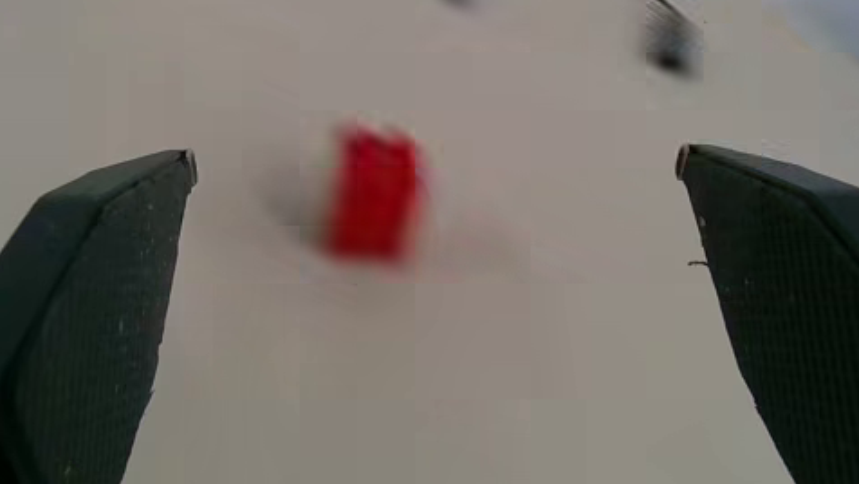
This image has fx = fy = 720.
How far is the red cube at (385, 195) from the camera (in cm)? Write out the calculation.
True span ≈ 3.3 cm
Edge pixels: (332, 187), (423, 202)
Span in the image = sqrt((423 - 332)^2 + (202 - 187)^2) = 92 px
Depth = focal length * true span / span in the image = 720 * 3.3 / 92 = 25.8 cm
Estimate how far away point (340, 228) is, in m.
0.264
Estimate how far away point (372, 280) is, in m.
0.265
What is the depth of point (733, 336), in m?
0.089
